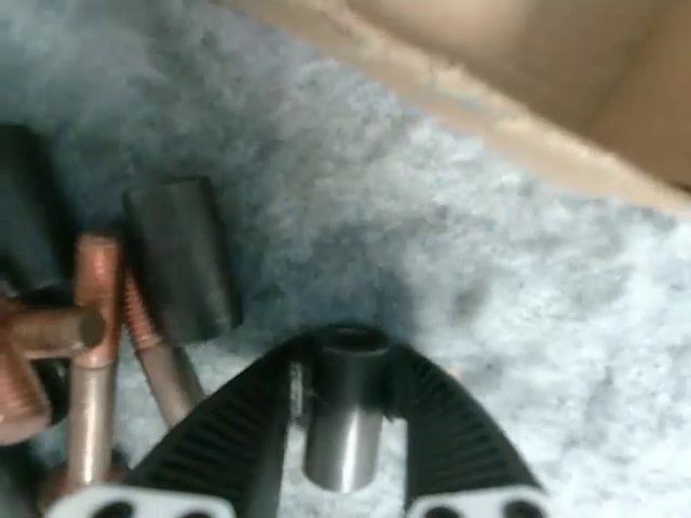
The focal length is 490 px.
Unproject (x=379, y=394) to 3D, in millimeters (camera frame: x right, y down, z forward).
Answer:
(4, 31, 111)

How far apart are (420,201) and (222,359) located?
7.0 cm

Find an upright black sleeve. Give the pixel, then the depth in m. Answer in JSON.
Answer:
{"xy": [343, 433], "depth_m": 0.111}

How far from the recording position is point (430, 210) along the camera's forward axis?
125mm

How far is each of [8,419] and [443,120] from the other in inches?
4.56

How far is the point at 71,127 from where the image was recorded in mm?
120

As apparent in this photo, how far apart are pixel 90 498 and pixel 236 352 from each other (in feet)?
0.211

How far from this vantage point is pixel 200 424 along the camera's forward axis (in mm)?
88

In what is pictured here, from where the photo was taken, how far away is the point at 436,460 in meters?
0.086

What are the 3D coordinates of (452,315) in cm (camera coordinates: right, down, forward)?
(2.5, 1.5, 13.2)

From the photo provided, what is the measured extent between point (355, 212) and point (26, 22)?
0.091m

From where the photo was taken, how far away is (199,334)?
11.9 cm

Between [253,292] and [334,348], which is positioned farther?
[253,292]

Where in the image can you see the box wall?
(507,120)

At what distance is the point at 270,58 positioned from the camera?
116 millimetres

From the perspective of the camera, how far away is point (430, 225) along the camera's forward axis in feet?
0.412

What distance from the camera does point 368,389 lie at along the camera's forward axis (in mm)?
109
